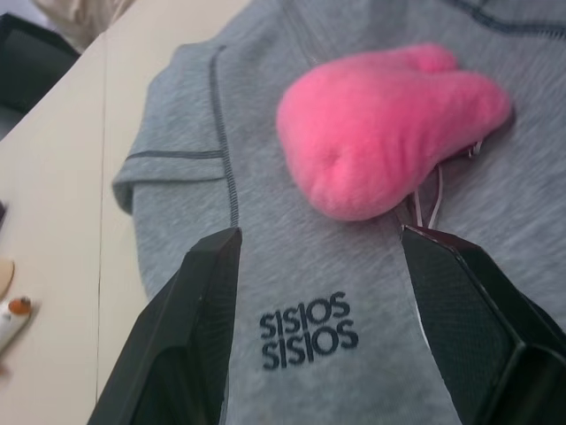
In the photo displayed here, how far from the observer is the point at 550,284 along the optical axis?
103 mm

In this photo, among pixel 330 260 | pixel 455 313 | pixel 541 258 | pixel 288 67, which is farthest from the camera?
pixel 288 67

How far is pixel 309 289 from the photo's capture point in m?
0.150

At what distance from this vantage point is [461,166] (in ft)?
0.457

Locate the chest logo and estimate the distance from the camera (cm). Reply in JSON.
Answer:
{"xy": [308, 329], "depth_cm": 14.2}

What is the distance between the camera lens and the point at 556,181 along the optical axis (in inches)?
4.64

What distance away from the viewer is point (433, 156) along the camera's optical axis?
12.4cm

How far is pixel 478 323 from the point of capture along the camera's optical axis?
0.214 feet

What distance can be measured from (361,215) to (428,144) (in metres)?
0.034

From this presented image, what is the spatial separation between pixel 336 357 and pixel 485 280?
0.078 m

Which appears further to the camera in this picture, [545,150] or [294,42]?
[294,42]

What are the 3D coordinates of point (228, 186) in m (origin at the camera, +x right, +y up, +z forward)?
(-0.030, 0.015, 0.197)

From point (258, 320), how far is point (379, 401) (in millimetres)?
62

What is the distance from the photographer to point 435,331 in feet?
0.278

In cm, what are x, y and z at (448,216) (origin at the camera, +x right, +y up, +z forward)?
(6.4, -0.1, 13.4)

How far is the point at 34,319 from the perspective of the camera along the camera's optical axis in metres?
0.313

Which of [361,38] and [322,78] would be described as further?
[361,38]

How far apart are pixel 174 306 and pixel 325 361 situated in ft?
0.281
